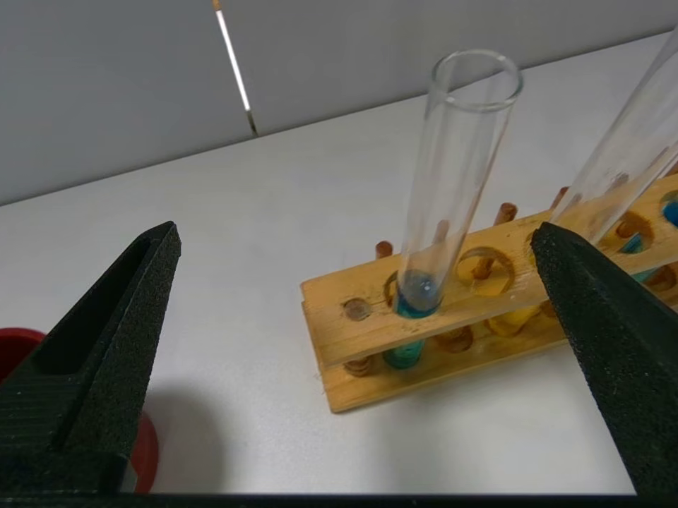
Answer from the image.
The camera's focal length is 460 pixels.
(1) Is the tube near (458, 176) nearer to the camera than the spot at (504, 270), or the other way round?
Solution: the tube near (458, 176)
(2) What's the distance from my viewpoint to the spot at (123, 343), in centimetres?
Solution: ~8.5 centimetres
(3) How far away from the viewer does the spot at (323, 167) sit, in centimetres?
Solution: ~34.3 centimetres
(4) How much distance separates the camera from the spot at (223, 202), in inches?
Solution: ~13.1 inches
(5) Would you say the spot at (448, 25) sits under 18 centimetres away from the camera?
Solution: no
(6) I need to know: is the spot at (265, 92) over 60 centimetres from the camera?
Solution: no
